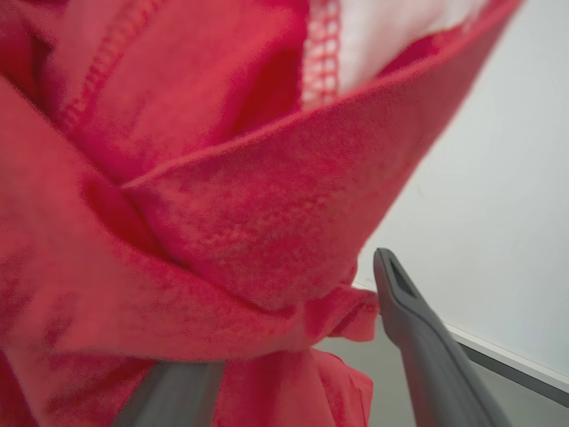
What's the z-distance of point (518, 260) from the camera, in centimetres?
44.0 centimetres.
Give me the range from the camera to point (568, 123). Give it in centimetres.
32.2 centimetres.
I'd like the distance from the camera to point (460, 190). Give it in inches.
18.5 inches.
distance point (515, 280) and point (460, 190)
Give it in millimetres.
193 millimetres.
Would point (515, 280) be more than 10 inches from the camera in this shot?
Yes.
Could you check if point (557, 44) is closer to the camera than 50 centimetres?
Yes.
